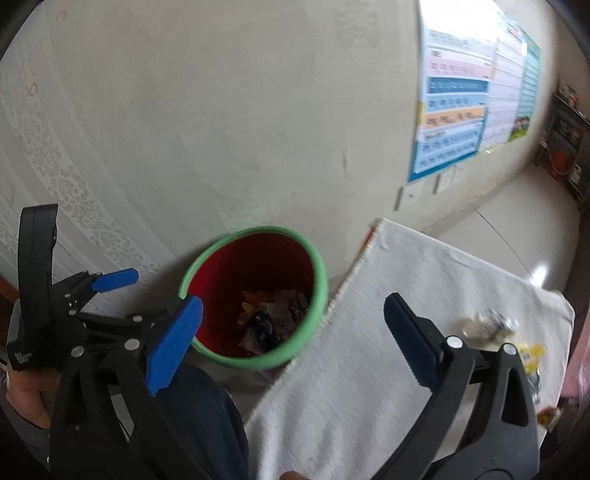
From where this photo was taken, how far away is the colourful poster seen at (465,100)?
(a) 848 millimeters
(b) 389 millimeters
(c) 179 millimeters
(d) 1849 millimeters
(b)
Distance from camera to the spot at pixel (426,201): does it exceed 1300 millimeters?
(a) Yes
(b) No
(b)
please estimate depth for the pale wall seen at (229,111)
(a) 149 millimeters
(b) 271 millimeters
(b)
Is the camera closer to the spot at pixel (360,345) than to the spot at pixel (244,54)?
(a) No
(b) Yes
(a)
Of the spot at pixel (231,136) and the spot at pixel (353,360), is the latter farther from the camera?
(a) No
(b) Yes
(a)
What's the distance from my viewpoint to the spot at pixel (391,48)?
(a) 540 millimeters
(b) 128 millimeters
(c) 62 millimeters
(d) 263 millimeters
(d)
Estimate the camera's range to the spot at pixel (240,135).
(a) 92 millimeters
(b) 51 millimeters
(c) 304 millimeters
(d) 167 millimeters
(c)
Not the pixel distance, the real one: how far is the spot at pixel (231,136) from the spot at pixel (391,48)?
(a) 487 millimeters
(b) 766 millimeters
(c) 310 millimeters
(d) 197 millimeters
(c)
